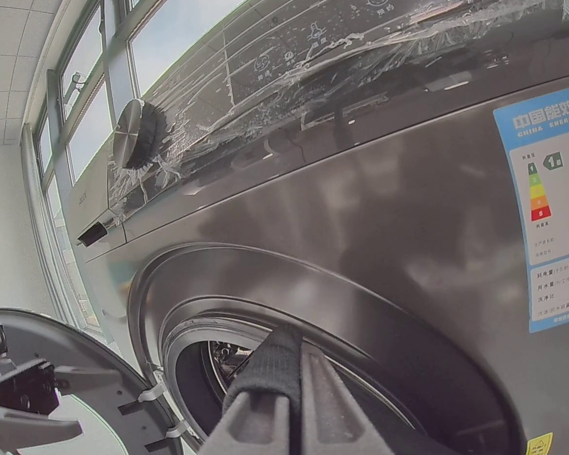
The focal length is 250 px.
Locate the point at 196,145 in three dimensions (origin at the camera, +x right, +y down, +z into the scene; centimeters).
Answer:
(-5.6, -5.1, 15.1)

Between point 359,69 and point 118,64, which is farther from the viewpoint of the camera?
point 118,64

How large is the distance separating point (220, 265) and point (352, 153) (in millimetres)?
124

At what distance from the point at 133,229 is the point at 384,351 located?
0.235 metres

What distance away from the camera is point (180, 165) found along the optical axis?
164 millimetres

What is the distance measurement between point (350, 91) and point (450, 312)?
0.119 meters

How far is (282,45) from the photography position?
11.4 cm

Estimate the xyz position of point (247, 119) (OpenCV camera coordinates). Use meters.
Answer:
(-0.020, -0.059, 0.131)

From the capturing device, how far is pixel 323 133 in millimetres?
117

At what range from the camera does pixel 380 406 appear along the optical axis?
0.481 ft

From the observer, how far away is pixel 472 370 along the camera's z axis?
0.112 meters

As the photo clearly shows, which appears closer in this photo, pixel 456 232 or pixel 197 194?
pixel 456 232

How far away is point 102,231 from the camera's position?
27.6 cm

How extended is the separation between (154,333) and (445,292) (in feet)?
1.024

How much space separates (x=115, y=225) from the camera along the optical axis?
0.798 ft

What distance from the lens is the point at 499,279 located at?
96 mm

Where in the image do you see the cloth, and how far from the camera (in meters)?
[269,370], 0.075 meters

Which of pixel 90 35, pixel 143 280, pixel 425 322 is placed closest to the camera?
pixel 425 322
